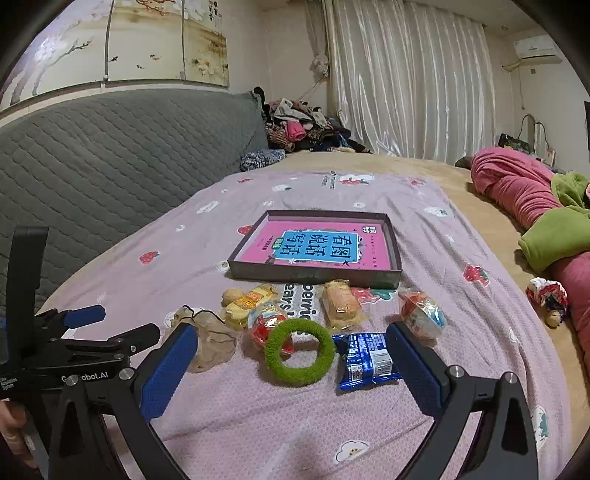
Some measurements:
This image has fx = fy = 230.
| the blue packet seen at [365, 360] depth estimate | 207 millimetres. |
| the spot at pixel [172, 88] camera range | 919 millimetres. |
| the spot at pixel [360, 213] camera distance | 519 millimetres. |
